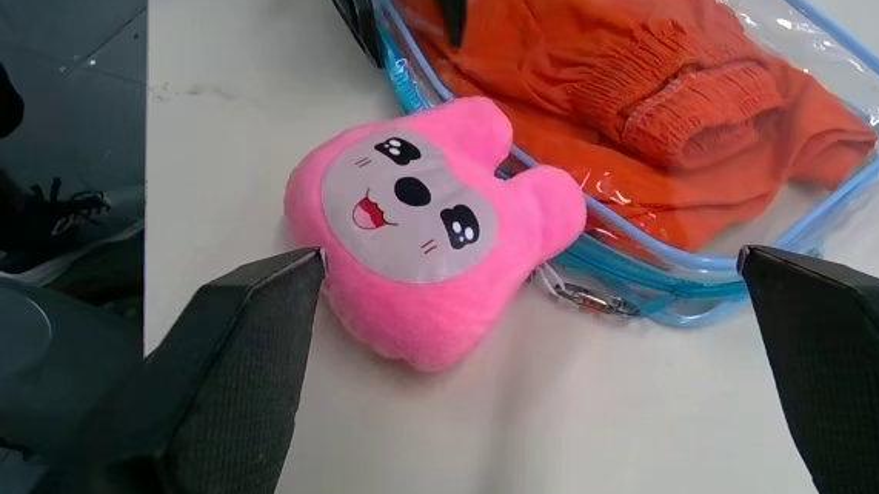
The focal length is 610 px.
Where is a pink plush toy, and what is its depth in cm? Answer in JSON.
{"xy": [428, 239], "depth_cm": 18.6}
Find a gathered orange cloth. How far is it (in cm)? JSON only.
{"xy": [631, 83], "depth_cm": 27.3}
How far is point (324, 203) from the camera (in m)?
0.195
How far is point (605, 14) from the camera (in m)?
0.298
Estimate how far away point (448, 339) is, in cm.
18.7
